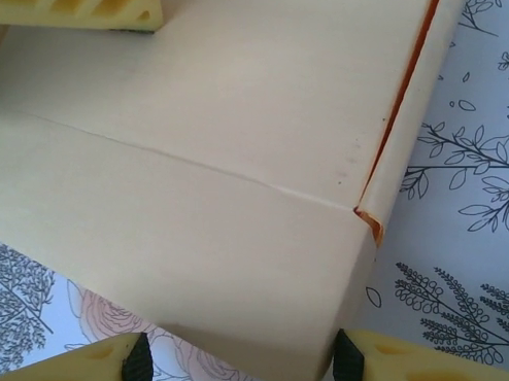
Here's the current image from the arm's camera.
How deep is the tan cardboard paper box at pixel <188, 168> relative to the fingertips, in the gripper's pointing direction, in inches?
1.2 in
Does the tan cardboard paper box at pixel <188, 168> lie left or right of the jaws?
left
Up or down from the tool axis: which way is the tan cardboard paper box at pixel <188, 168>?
up
